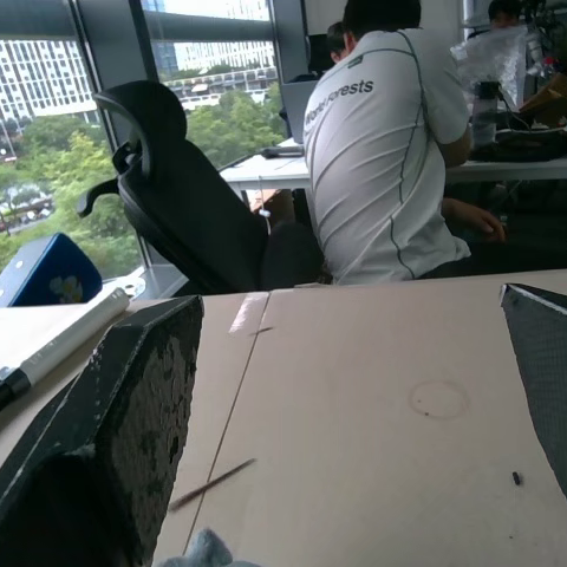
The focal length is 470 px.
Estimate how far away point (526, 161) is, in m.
1.080
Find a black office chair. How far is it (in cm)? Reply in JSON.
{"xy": [187, 207], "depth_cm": 91.4}
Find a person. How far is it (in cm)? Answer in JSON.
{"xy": [389, 141], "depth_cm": 91.0}
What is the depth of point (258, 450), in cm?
34.9
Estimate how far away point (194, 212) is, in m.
0.921
